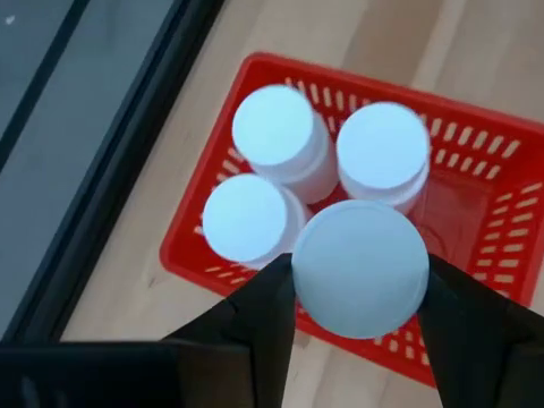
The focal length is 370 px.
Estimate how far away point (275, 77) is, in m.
0.177
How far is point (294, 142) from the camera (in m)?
0.139
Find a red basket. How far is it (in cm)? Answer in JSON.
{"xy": [483, 213], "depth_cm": 19.2}
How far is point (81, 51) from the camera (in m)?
1.086
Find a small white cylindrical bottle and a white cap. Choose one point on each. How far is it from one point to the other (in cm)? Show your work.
Small white cylindrical bottle: at (281, 139), depth ≈ 14.0 cm
White cap: at (359, 262), depth ≈ 9.0 cm
Difference across the image ≈ 4.6 cm
Depth difference = 14.0 - 9.0 = 5.0 cm
Total distance = sqrt(difference across the image^2 + depth difference^2) = sqrt(4.6^2 + 5.0^2) = 6.8 cm
